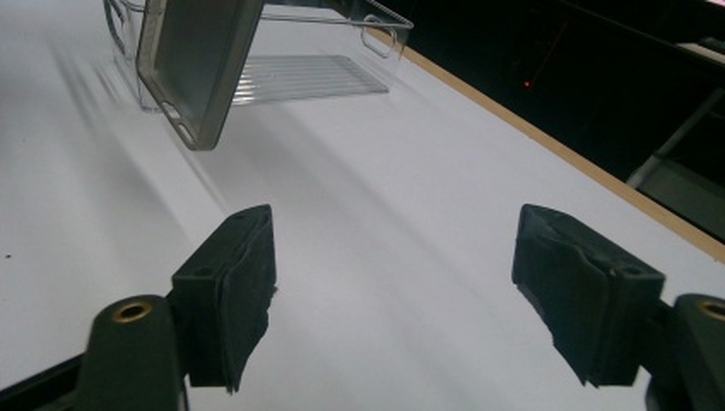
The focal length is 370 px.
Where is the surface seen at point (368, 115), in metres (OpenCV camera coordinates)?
(0.007, -0.088, 0.358)

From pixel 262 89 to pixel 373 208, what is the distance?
16.7 centimetres

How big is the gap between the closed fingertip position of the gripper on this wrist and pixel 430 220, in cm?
15.5

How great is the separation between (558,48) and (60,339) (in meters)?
1.969

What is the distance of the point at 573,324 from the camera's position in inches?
3.12

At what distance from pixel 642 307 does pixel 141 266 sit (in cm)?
19.3

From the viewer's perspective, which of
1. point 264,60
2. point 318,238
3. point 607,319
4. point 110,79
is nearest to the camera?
point 607,319

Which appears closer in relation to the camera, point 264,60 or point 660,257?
point 660,257

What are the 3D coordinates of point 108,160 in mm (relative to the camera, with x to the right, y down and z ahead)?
(-154, -28, 225)

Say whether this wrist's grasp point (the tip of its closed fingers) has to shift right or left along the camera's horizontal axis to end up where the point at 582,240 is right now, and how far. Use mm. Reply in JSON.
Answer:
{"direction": "right", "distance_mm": 39}

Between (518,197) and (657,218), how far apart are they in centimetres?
20.0

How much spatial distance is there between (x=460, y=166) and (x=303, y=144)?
0.140 metres

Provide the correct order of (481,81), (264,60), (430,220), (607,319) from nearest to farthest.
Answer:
(607,319)
(430,220)
(264,60)
(481,81)

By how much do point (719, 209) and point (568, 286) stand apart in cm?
173.0

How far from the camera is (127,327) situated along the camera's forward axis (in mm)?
60

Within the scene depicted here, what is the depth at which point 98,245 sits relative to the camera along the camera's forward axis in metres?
0.180

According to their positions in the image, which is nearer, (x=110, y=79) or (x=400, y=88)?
(x=110, y=79)

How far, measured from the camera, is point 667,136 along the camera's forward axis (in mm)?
1316

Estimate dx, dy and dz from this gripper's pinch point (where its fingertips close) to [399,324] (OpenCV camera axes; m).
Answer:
(0.011, 0.053, 0.079)

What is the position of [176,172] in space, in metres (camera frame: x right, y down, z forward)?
(-0.116, -0.022, 0.233)

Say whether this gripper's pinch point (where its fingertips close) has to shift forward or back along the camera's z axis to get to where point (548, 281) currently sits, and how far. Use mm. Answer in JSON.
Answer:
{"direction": "back", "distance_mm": 24}

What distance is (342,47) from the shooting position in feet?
1.308

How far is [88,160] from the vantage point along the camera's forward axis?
0.221m

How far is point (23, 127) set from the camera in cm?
22.7

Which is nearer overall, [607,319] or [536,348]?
[607,319]

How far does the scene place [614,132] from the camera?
148.6 cm

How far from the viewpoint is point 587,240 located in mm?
80
